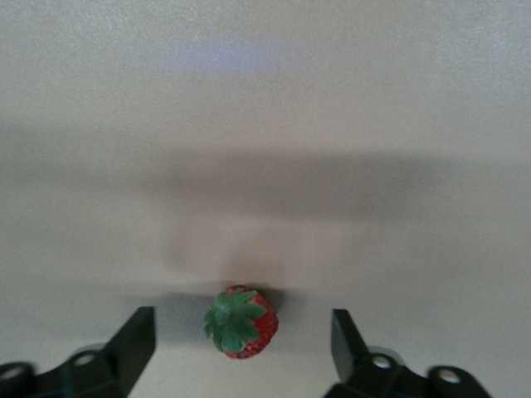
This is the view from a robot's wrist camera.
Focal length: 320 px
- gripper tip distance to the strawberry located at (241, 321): 2.2 centimetres.
